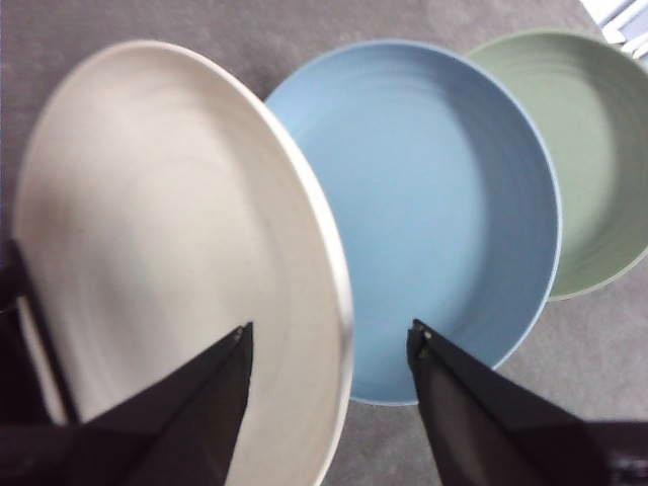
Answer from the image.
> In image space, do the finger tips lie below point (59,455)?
No.
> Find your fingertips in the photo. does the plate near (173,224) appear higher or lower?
The plate near (173,224) is higher in the photo.
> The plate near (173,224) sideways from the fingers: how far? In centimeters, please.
About 7.4 centimeters left, I think.
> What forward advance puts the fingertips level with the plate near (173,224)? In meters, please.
About 0.090 meters, forward only.
